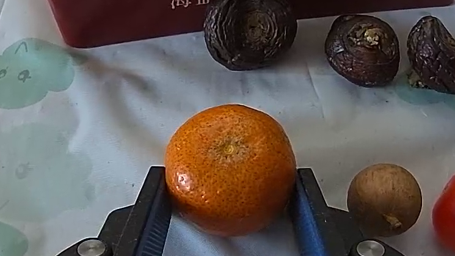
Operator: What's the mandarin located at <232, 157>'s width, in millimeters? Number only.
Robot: 39
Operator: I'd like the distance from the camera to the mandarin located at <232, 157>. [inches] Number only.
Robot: 4.1
